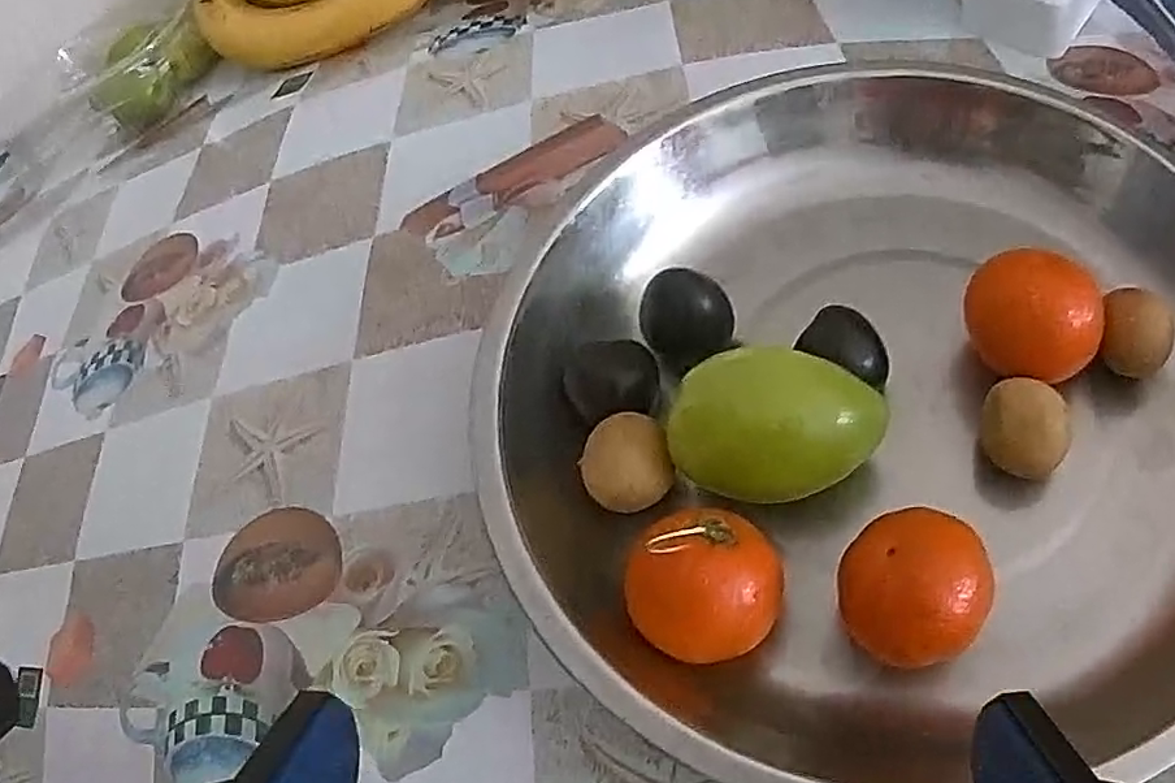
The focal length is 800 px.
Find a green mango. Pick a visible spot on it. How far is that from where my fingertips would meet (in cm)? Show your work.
Where the fingertips would meet: pixel (665, 698), depth ≈ 12.9 cm
Green mango: pixel (761, 422), depth ≈ 18.8 cm
Ahead = object depth − fingertip depth = 18.8 − 12.9 = 5.9 cm
Right of the fingertips ≈ 2.3 cm
Down from the fingertips ≈ -5.0 cm
Total distance = √(ahead² + right² + down²) = √(5.9² + 2.3² + (-5.0)²) = 8.1 cm
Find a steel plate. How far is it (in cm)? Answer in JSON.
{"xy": [1157, 574], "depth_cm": 18.1}
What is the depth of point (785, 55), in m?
0.299
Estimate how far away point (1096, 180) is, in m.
0.221
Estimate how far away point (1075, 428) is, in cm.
20.5
